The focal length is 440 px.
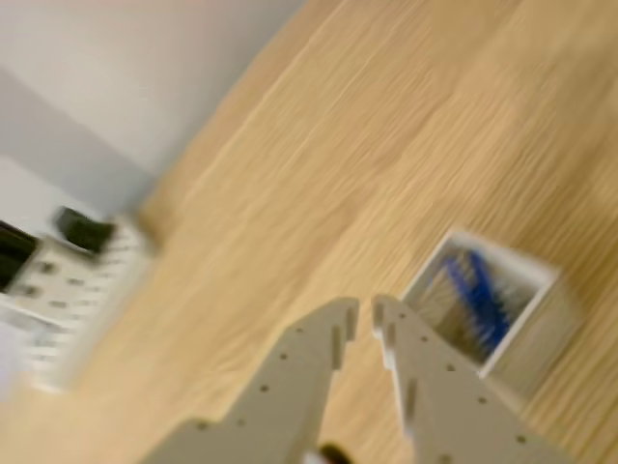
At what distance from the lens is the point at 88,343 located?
0.389 meters

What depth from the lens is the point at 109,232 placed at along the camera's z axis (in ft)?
1.382

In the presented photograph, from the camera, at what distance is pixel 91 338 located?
0.389 m
